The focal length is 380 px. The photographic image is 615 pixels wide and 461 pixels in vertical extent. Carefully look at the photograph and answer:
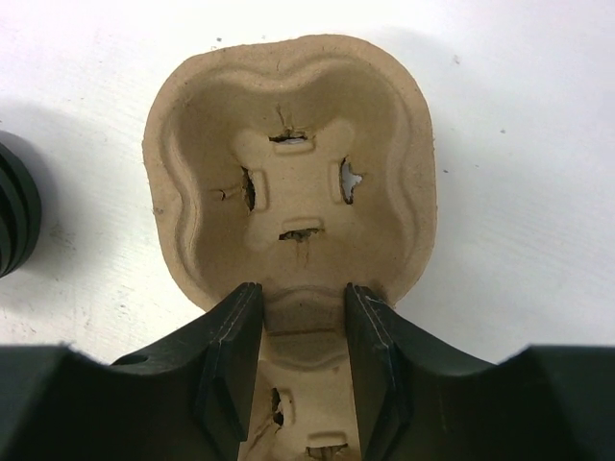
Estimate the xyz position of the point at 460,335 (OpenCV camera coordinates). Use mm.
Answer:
(86, 59, 208)

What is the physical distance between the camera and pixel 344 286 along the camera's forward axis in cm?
14.4

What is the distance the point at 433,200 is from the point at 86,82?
0.652ft

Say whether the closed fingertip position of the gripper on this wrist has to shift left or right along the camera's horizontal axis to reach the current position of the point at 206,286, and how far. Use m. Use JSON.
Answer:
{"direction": "left", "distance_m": 0.035}

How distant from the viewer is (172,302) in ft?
0.732

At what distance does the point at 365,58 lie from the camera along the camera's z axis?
4.96 inches

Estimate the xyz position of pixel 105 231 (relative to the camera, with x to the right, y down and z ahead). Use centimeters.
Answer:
(-11.8, 0.2, 22.1)

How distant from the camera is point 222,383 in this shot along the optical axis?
0.079 meters

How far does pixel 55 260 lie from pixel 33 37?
128 mm

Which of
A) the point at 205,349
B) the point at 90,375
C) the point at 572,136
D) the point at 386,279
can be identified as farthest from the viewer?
the point at 572,136

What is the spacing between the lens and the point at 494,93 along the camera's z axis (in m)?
0.189

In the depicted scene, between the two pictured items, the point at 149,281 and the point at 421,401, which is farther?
the point at 149,281

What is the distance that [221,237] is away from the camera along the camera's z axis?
0.506 feet

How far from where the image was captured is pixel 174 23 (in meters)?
0.200

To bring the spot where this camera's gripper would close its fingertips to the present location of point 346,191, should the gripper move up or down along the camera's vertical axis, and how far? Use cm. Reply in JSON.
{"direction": "up", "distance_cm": 3.5}

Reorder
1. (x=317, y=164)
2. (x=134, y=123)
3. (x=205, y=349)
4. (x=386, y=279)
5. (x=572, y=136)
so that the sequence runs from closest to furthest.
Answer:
(x=205, y=349)
(x=386, y=279)
(x=317, y=164)
(x=572, y=136)
(x=134, y=123)

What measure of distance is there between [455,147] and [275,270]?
4.56 inches

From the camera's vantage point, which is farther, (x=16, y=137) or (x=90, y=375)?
(x=16, y=137)

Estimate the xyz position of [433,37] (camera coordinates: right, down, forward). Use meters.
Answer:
(0.064, -0.096, 0.188)

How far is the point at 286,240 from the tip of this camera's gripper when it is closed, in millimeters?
17

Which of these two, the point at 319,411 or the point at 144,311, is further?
the point at 144,311

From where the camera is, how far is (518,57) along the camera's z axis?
185mm

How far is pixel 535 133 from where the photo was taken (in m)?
0.190

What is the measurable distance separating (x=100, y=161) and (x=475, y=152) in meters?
0.206

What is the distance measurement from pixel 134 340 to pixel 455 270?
0.633 feet

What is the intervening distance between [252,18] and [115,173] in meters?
0.114

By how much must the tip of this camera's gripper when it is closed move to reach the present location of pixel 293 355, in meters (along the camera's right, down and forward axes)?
(-0.002, 0.030, -0.002)
